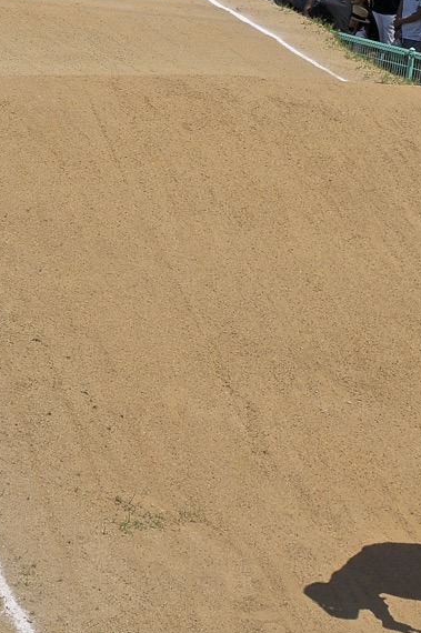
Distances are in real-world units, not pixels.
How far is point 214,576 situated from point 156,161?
4.74 meters

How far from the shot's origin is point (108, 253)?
439 inches

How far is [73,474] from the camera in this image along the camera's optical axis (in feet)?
30.1

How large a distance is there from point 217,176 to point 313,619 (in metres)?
5.01

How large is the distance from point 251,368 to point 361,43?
782 cm

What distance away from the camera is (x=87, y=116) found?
41.0ft

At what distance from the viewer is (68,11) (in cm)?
1680

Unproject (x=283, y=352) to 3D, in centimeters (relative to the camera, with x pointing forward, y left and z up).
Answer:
(1065, -57, -28)

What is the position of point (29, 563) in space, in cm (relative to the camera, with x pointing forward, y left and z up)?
(848, 111, -150)

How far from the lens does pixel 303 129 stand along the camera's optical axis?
13075mm

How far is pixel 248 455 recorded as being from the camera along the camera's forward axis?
965 cm

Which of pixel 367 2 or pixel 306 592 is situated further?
pixel 367 2

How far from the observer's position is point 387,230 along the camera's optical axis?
12.3 meters

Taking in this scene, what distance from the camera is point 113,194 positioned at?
11768 mm

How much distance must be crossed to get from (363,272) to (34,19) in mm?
6619

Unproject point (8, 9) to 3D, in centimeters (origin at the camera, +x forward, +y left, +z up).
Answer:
(1658, 249, 378)

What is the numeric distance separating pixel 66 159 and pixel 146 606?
488cm

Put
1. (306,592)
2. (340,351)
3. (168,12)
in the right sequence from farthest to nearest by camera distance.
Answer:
(168,12) → (340,351) → (306,592)

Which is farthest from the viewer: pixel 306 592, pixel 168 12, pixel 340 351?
pixel 168 12

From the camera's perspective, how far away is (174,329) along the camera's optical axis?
10592 mm

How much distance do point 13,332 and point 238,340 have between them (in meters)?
1.75

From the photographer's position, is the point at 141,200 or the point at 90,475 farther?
the point at 141,200
